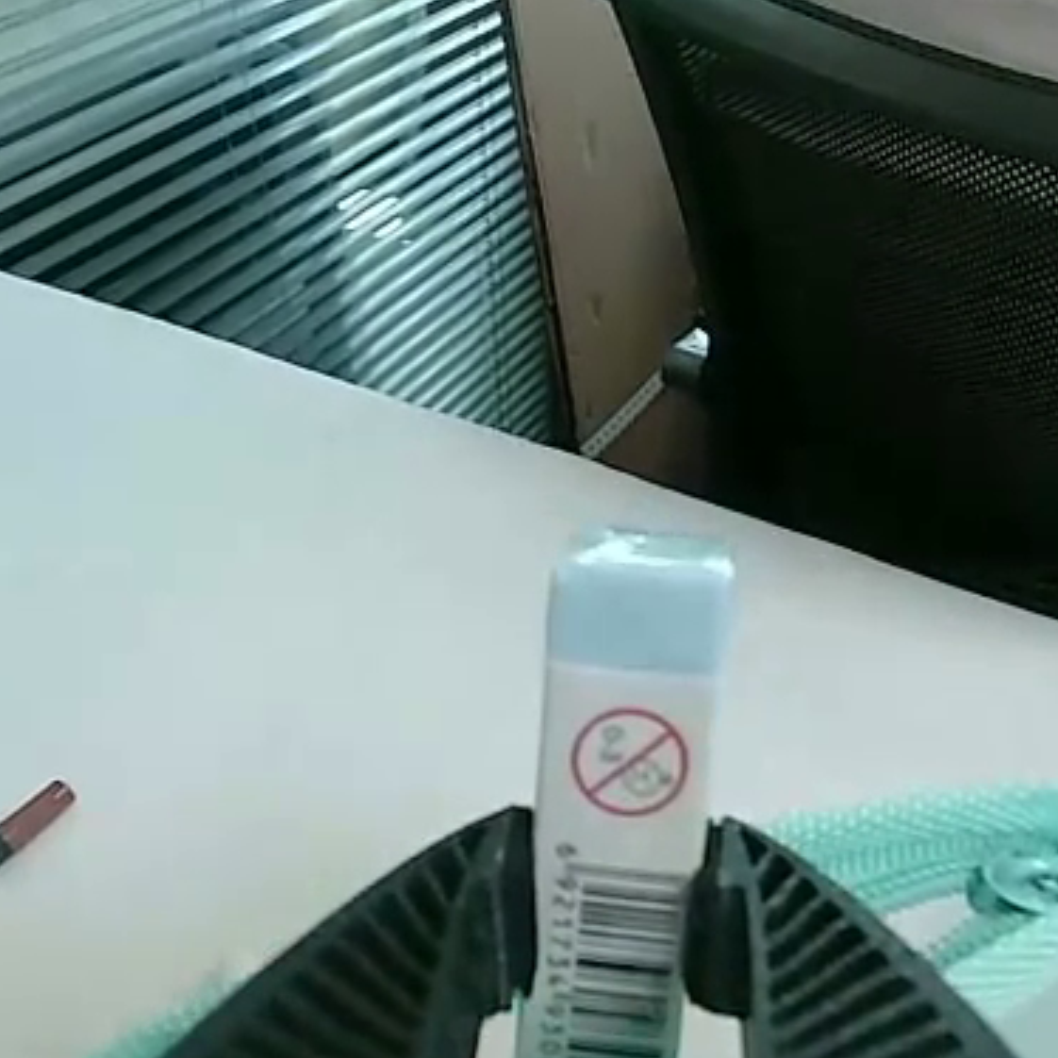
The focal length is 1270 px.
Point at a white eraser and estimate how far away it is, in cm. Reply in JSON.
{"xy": [626, 827], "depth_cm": 13.2}
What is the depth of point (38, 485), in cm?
49.7
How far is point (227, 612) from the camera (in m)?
0.454
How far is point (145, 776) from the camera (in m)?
0.402
